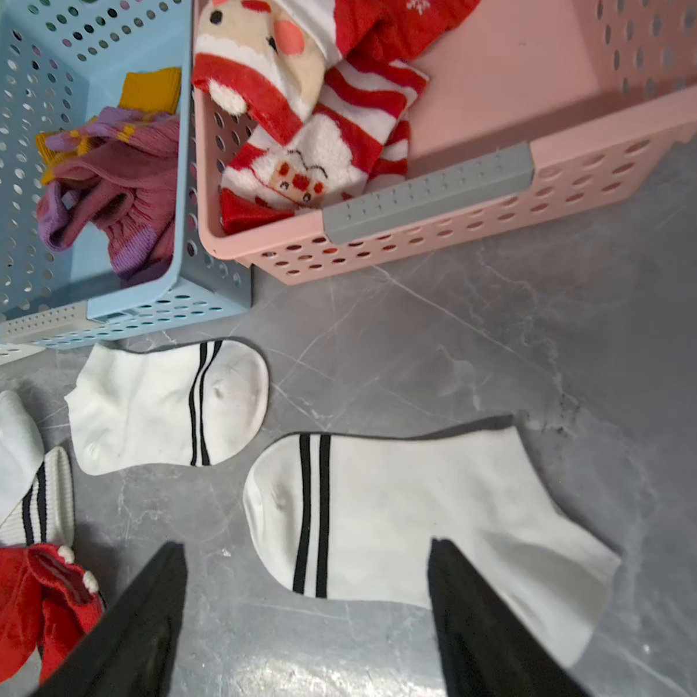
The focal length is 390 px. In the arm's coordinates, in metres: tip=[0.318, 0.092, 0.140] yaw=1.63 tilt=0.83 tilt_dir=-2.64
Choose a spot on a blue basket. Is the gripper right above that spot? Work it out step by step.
Blue basket: at (31, 294)
Going straight down, the gripper lands at: (401, 504)
Error right in the picture ≈ -0.283 m
Error up in the picture ≈ 0.142 m
Picture right, in the arm's axes = (cos(yaw), sin(yaw)) = (cos(1.63), sin(1.63)) = (-0.059, 0.998)
Picture up, in the arm's axes = (-sin(yaw), cos(yaw)) = (-0.998, -0.059)
Move = error right · picture right + error up · picture up = -0.283 · (-0.059, 0.998) + 0.142 · (-0.998, -0.059) = (-0.125, -0.291) m
Goal = tip + move = (0.318, 0.092) + (-0.125, -0.291) = (0.193, -0.199) m
Distance to move = √((-0.125)² + (-0.291)²) = 0.317 m
Lined up (within 0.02 m)? 0.317 ≥ 0.02, so no
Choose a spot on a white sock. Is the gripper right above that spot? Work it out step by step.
White sock: at (395, 495)
Going straight down, the gripper lands at: (401, 504)
Error right in the picture ≈ -0.003 m
Error up in the picture ≈ 0.004 m
Picture right, in the arm's axes = (cos(yaw), sin(yaw)) = (cos(1.63), sin(1.63)) = (-0.059, 0.998)
Picture up, in the arm's axes = (-sin(yaw), cos(yaw)) = (-0.998, -0.059)
Move = error right · picture right + error up · picture up = -0.003 · (-0.059, 0.998) + 0.004 · (-0.998, -0.059) = (-0.004, -0.003) m
Goal = tip + move = (0.318, 0.092) + (-0.004, -0.003) = (0.314, 0.089) m
Distance to move = √((-0.004)² + (-0.003)²) = 0.005 m
Lined up (within 0.02 m)? 0.005 < 0.02, so yes
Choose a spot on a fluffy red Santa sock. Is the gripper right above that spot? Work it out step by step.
Fluffy red Santa sock: at (310, 172)
Going straight down, the gripper lands at: (401, 504)
Error right in the picture ≈ -0.028 m
Error up in the picture ≈ 0.165 m
Picture right, in the arm's axes = (cos(yaw), sin(yaw)) = (cos(1.63), sin(1.63)) = (-0.059, 0.998)
Picture up, in the arm's axes = (-sin(yaw), cos(yaw)) = (-0.998, -0.059)
Move = error right · picture right + error up · picture up = -0.028 · (-0.059, 0.998) + 0.165 · (-0.998, -0.059) = (-0.163, -0.038) m
Goal = tip + move = (0.318, 0.092) + (-0.163, -0.038) = (0.155, 0.054) m
Distance to move = √((-0.163)² + (-0.038)²) = 0.167 m
Lined up (within 0.02 m)? 0.167 ≥ 0.02, so no
